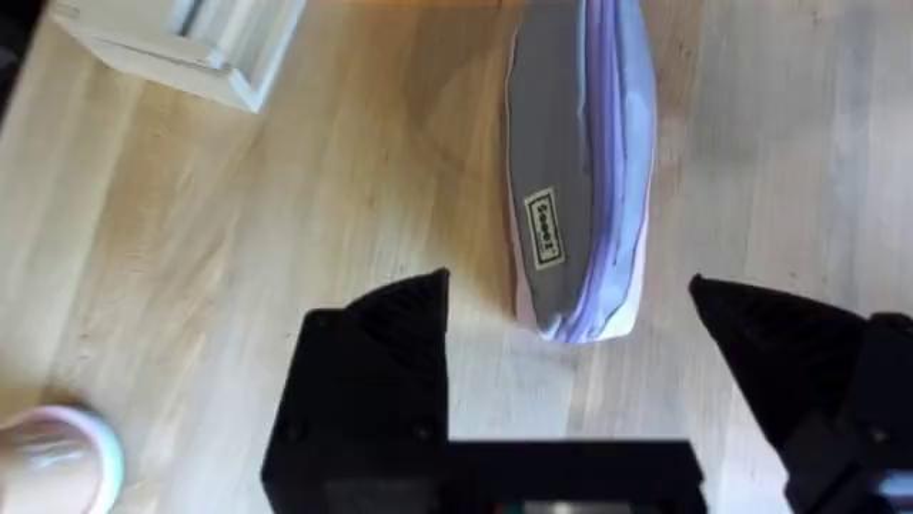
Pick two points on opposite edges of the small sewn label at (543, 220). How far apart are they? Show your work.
Actual size ≈ 4.1 cm
Opposite edges: (538, 192), (551, 265)
Size in the image = √((551 − 538)² + (265 − 192)²) = 74 px
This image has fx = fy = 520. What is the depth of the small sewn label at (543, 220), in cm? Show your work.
Distance = focal length × actual size / size in the image = 520 × 4.1 / 74 = 28.8 cm
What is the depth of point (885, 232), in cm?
32.6
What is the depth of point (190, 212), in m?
0.34
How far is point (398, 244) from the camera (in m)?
0.34
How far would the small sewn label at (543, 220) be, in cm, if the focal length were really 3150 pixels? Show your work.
Distance = focal length × actual size / size in the image = 3150 × 4.1 / 74 = 174.5 cm
